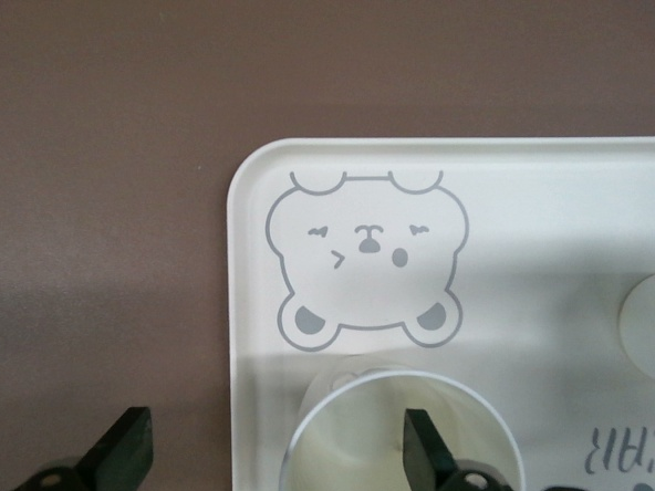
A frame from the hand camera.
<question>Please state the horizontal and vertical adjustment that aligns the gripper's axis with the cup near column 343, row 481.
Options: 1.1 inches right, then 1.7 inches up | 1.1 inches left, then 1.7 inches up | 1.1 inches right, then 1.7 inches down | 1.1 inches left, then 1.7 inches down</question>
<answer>1.1 inches right, then 1.7 inches down</answer>
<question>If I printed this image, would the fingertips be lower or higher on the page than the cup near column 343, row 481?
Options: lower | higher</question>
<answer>higher</answer>
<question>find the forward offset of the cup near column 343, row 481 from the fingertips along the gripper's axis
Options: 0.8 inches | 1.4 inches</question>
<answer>1.4 inches</answer>
